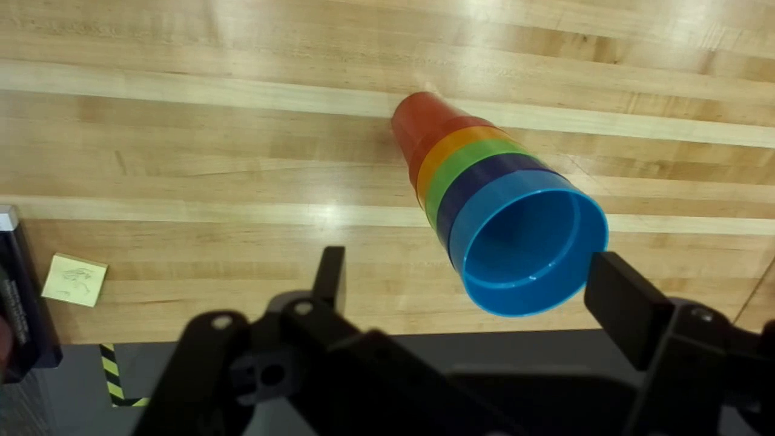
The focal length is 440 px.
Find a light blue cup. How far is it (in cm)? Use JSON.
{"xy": [528, 234], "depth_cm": 31.9}
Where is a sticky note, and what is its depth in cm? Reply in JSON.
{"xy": [76, 274], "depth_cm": 47.8}
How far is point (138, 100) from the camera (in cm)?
41.4
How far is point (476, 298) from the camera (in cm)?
27.5
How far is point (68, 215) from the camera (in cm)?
45.5
